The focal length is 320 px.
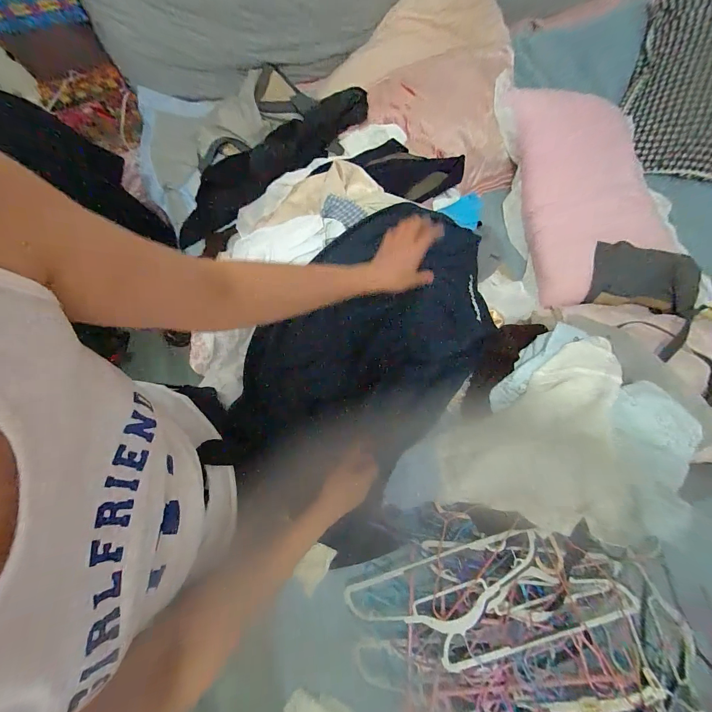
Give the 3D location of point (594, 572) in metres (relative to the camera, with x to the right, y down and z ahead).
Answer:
(0.493, 0.449, 0.673)

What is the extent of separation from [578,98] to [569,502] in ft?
4.060

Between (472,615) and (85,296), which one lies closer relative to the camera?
(85,296)

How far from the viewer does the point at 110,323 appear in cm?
28.4

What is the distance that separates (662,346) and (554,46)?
1.155 meters

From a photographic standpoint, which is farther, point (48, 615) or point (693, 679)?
point (693, 679)

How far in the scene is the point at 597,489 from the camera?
0.572 metres

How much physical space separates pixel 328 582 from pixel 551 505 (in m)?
0.486

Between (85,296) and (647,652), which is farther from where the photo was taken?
(647,652)

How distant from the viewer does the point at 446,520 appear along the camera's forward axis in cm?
69.2

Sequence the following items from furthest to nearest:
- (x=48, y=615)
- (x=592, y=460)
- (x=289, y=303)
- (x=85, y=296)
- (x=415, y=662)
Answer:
(x=415, y=662) > (x=592, y=460) > (x=289, y=303) > (x=85, y=296) > (x=48, y=615)

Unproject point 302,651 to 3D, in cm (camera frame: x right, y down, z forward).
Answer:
(-10.9, 60.2, 66.1)

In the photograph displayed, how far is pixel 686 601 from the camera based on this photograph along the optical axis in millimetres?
695

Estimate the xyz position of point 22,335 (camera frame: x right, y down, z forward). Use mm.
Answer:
(-172, -11, 168)

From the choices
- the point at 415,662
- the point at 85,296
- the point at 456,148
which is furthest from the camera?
the point at 456,148

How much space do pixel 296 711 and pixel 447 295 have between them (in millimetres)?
872

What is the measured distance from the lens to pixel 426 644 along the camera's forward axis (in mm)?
653

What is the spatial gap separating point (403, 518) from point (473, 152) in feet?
3.286

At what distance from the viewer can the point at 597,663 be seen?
0.660 m

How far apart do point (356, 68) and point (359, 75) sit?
0.073 feet

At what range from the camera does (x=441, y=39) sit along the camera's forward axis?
3.431ft

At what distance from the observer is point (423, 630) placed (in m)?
0.662

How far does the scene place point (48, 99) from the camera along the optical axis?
932 millimetres
